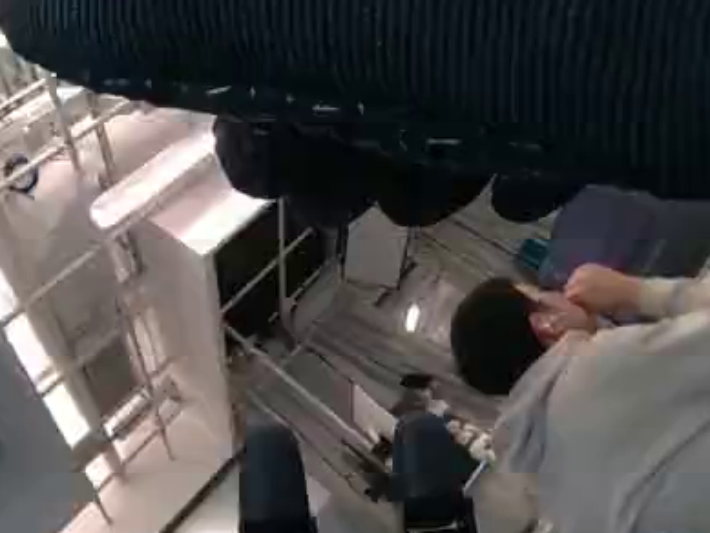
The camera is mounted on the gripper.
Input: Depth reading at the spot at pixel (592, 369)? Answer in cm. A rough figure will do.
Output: Looks like 106 centimeters.
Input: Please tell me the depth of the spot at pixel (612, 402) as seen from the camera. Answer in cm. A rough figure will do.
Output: It's roughly 105 centimeters from the lens.
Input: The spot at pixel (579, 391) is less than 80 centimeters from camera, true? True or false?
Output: false
